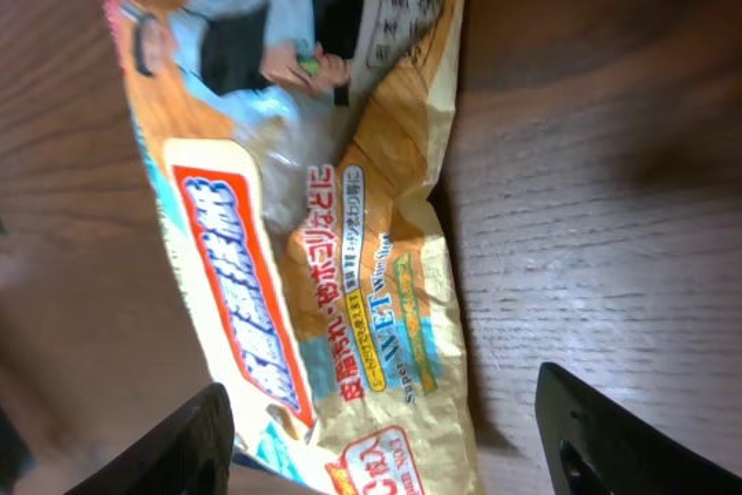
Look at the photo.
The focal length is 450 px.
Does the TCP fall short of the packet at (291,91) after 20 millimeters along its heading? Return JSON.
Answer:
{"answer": true}
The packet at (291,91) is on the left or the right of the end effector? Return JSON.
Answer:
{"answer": "left"}
